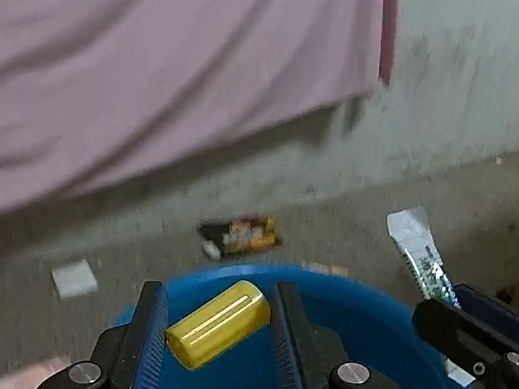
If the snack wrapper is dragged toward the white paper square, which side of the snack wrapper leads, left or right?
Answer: Left.
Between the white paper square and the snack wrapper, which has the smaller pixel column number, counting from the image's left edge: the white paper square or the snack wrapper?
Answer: The white paper square.
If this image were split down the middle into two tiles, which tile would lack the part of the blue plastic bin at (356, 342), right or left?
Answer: Left.
